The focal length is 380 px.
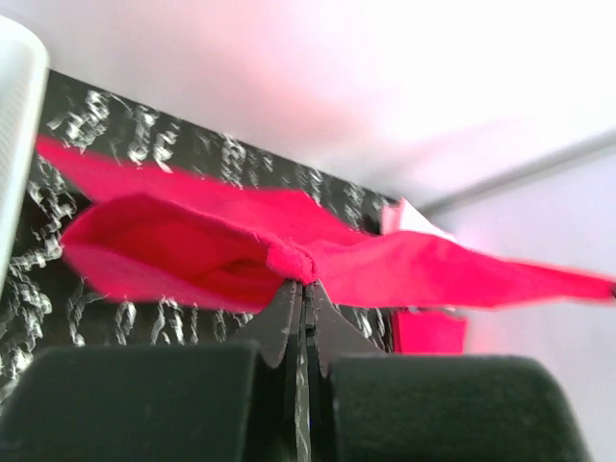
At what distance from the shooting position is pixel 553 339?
2.732 feet

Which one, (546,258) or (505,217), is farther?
(505,217)

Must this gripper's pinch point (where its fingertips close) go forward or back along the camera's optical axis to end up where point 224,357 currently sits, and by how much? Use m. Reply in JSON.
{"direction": "back", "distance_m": 0.116}

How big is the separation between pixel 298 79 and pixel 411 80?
182 mm

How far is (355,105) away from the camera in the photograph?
651 millimetres

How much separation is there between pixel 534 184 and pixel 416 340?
1.583 ft

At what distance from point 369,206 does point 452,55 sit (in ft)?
1.506

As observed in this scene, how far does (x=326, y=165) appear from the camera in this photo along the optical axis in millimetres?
849

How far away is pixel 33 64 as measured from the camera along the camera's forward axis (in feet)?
1.377

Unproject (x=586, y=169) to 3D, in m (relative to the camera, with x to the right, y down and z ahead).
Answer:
(0.626, -0.146, 0.838)

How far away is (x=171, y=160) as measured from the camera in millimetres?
619

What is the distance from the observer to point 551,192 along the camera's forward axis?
88.4cm

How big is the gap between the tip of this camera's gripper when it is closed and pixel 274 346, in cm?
7.3

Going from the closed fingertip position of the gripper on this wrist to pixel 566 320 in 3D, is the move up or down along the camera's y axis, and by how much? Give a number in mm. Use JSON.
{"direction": "down", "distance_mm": 172}

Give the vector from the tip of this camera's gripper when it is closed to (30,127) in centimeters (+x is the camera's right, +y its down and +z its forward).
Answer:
(-29.8, -13.4, 24.9)

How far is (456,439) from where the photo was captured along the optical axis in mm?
29

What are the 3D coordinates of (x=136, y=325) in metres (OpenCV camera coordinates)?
(-0.237, 0.125, 0.510)

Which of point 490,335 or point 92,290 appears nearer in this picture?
point 92,290

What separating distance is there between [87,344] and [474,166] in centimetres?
86.2

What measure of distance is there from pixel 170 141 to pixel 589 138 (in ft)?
2.827

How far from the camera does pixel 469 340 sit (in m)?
0.968

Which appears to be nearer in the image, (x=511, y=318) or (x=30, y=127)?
(x=30, y=127)

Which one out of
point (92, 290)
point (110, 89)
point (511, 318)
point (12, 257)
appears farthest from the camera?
point (511, 318)

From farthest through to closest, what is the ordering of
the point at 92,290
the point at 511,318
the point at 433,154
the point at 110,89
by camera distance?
the point at 511,318
the point at 433,154
the point at 110,89
the point at 92,290

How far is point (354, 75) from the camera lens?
58.1 centimetres

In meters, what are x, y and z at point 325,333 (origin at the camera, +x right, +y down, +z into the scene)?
(0.004, 0.023, 0.086)

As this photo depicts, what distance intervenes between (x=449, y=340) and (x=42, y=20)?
0.972 m
